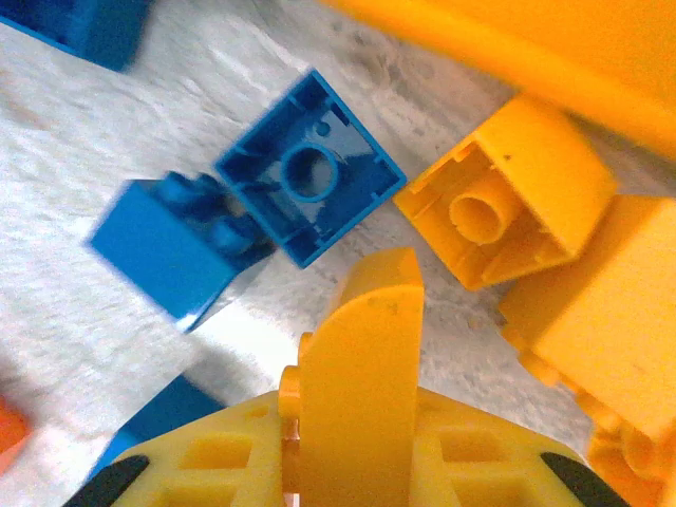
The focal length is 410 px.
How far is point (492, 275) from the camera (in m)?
0.098
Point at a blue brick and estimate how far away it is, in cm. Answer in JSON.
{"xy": [170, 235], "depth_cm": 8.9}
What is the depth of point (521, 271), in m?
0.089
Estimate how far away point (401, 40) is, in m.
0.105
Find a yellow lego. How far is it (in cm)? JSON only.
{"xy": [510, 206], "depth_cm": 8.8}
